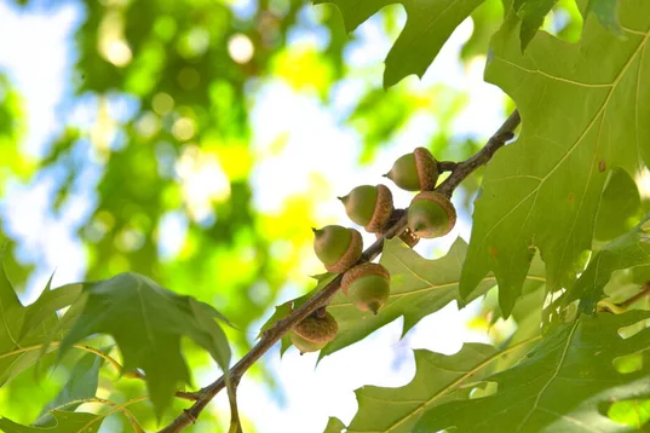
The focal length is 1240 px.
the acorn located at [368, 206] camera depth (cm) = 46.1
the cluster of acorn located at [374, 220]–the small twig located at [316, 300] distance (cm) = 4.6
the serrated leaf located at [406, 293] depth (cm) = 47.9
the point at [577, 354] distance from viewpoint (cm) = 39.7
